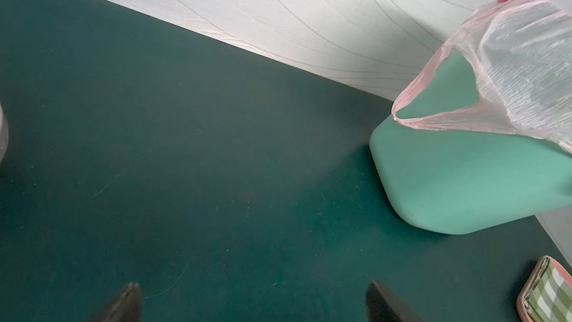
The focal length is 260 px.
Operator: Aligning with the pink bag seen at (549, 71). Lateral correction? Vertical correction?
Robot: 276 millimetres to the right; 44 millimetres up
Operator: Compute the lateral displacement of the mint-green bin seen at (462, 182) from the center of the fingertips.
Robot: 254 millimetres to the right
